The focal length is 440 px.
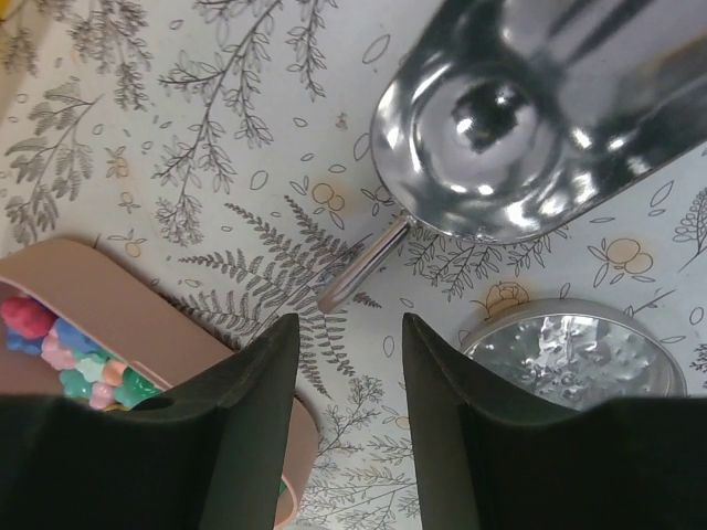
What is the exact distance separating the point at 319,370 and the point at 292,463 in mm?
44

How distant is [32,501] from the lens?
3.3cm

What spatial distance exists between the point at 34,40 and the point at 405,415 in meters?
0.228

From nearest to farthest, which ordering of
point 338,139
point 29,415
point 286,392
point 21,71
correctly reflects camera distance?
point 29,415 → point 286,392 → point 338,139 → point 21,71

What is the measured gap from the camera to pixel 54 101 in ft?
0.590

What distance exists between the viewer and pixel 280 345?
0.370 ft

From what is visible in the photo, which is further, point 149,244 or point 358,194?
point 149,244

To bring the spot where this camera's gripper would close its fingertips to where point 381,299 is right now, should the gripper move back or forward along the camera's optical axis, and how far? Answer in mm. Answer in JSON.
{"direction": "forward", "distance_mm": 37}

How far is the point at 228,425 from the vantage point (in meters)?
0.068

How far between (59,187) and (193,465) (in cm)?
20.0

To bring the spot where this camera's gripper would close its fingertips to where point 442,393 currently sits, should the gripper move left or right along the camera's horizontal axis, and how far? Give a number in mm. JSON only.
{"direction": "right", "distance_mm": 18}

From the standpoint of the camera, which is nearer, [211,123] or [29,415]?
[29,415]

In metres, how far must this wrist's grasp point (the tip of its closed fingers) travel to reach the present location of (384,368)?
0.064

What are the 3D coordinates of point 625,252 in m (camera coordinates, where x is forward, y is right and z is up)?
(0.149, 0.094, 0.006)

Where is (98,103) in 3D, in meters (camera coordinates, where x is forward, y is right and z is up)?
(0.174, -0.104, 0.068)

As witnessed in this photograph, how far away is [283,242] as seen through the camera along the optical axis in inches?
7.27

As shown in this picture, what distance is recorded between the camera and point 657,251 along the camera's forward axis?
14.6cm

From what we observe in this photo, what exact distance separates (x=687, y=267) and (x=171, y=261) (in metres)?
0.210

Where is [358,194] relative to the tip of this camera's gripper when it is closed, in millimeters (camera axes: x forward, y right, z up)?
(16, 3, 48)

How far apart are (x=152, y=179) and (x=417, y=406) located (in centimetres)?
14.7

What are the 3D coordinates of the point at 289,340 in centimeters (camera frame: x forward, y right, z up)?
(12.8, -1.9, -2.1)

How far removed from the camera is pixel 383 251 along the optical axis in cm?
17.0

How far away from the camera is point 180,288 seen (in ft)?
0.703

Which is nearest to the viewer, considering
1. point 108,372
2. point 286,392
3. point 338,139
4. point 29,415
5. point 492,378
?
point 29,415

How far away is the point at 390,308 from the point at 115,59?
146mm

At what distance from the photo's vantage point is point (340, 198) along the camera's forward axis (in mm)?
167
